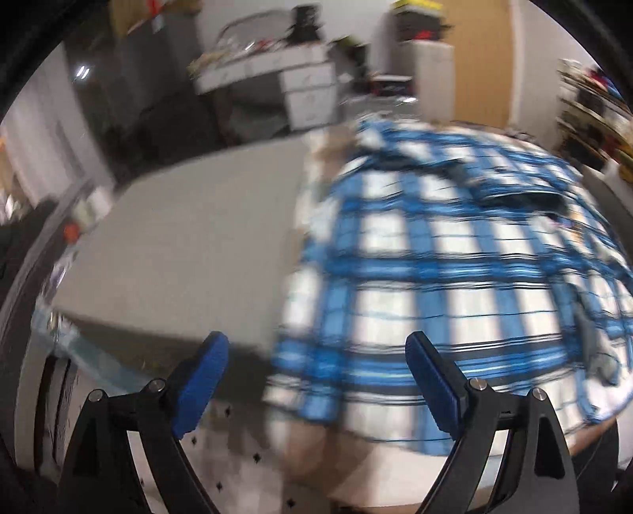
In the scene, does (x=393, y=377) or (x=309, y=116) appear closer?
(x=393, y=377)

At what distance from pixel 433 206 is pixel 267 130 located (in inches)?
64.81

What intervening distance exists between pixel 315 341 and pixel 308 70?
1.603m

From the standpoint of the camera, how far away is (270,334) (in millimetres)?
199

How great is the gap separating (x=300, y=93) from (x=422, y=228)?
151.2 centimetres

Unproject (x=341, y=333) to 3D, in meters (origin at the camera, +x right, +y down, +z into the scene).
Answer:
(0.018, 0.051, 0.186)

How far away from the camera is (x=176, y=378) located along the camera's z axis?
0.069 metres

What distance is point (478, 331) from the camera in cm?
16.3

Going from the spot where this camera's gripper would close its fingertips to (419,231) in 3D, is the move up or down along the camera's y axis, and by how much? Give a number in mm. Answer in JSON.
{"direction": "up", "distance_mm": 76}

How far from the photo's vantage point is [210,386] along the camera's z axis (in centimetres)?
8.3

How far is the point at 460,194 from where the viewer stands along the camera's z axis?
0.263 m

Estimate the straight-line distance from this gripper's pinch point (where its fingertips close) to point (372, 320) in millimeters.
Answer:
72

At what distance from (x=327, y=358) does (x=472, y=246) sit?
0.602 feet

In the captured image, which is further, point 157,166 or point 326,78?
point 157,166

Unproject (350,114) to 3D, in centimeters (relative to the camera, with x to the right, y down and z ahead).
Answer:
(18.8, -90.2, 118.5)

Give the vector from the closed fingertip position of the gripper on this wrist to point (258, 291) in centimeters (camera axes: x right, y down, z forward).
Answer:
(-5.8, -1.4, 9.8)

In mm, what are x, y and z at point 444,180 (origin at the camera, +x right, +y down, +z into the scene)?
(175, -123, 285)

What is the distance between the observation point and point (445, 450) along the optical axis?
4.58 inches

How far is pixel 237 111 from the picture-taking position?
57.15 inches

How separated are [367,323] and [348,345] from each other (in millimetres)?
24

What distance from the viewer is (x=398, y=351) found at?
0.168 metres

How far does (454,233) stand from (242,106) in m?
1.826

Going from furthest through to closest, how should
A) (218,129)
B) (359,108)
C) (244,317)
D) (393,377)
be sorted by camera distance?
(218,129) > (359,108) > (244,317) > (393,377)

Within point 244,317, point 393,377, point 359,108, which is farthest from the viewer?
point 359,108

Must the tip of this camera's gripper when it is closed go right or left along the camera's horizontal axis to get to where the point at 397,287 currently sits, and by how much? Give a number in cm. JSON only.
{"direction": "right", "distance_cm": 6.9}

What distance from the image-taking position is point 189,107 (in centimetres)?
126.0

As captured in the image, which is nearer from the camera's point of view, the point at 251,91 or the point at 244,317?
the point at 244,317
